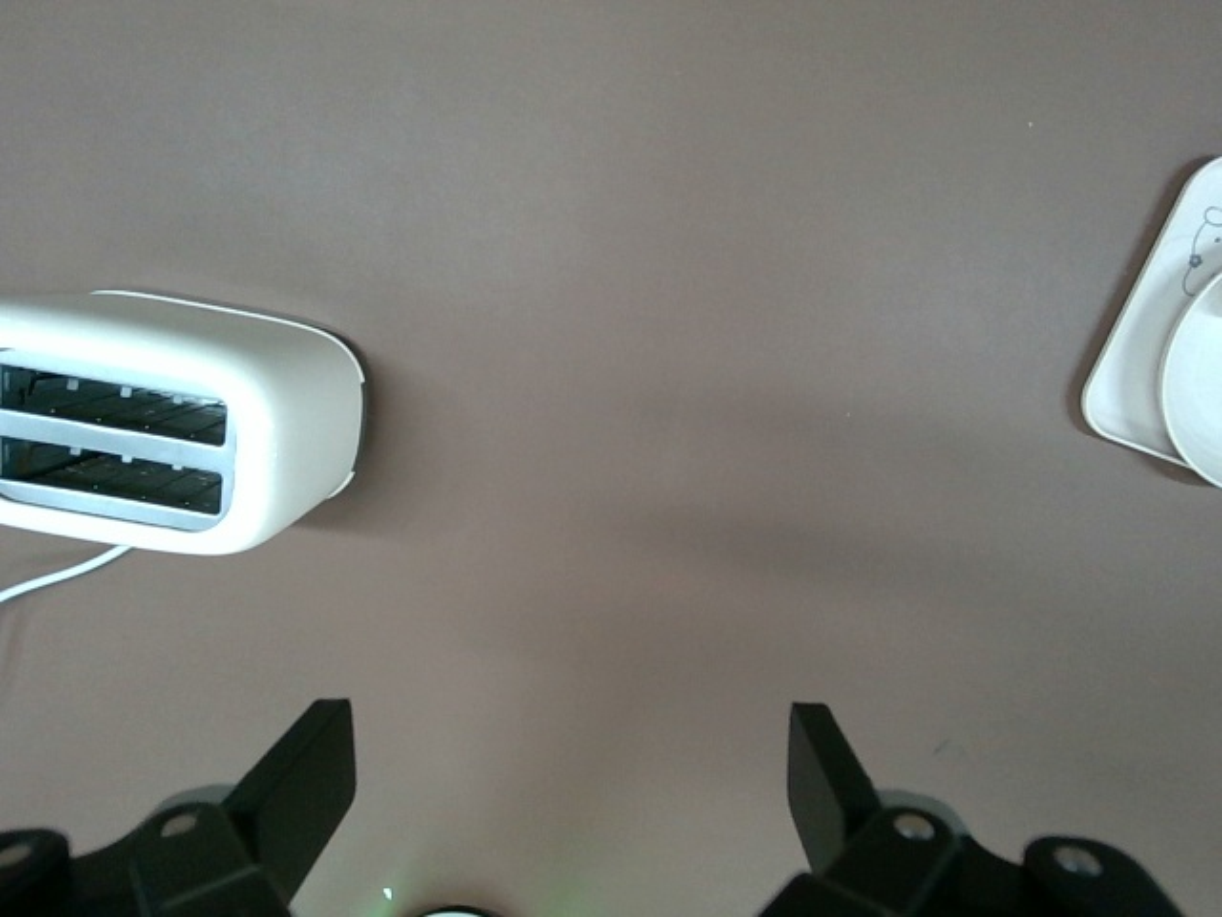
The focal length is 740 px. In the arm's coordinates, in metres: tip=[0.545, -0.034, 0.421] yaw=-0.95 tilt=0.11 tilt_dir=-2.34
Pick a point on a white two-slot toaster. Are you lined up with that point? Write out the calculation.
White two-slot toaster: at (172, 425)
Spot straight below the gripper: (592, 441)
Error right in the picture ≈ -0.259 m
Error up in the picture ≈ 0.035 m
Picture right, in the arm's axes = (cos(yaw), sin(yaw)) = (cos(-0.95), sin(-0.95)) = (0.582, -0.813)
Picture up, in the arm's axes = (-sin(yaw), cos(yaw)) = (0.813, 0.582)
Move = error right × picture right + error up × picture up = -0.259 × (0.582, -0.813) + 0.035 × (0.813, 0.582) = (-0.122, 0.231) m
Goal = tip + move = (0.545, -0.034) + (-0.122, 0.231) = (0.423, 0.197) m
Distance to move = √((-0.122)² + 0.231²) = 0.261 m
Lined up (within 0.02 m)? 0.261 ≥ 0.02, so no
